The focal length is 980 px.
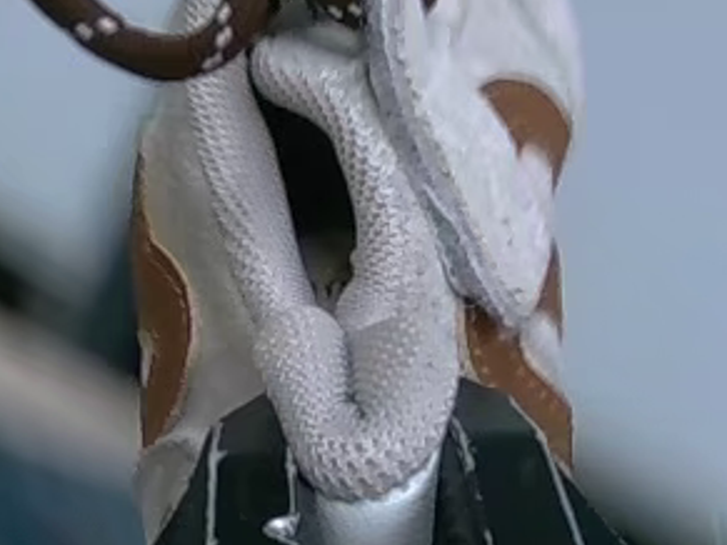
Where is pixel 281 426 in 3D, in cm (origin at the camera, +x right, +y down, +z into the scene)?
(-0.7, 1.2, 7.8)

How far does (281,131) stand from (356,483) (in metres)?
0.037

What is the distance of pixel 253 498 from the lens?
71 mm

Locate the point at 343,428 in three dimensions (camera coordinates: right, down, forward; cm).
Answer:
(-0.2, 1.2, 7.6)

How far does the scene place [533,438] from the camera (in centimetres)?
7.9

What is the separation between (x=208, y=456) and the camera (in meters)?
0.075

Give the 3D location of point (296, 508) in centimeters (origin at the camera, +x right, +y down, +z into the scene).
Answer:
(-0.5, 1.7, 7.1)

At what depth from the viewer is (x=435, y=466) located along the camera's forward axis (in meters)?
0.078

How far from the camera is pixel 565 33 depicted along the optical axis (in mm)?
133

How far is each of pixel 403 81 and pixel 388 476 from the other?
3.6cm

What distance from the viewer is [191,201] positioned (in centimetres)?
9.5

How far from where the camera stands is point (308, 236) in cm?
9.7

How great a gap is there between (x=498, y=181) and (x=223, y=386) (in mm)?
33

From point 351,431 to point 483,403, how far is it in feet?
0.043

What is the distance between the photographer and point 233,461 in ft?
0.243

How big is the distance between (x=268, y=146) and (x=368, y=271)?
0.053 ft

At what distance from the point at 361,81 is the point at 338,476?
0.124 feet

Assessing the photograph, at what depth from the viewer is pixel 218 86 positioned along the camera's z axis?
93mm
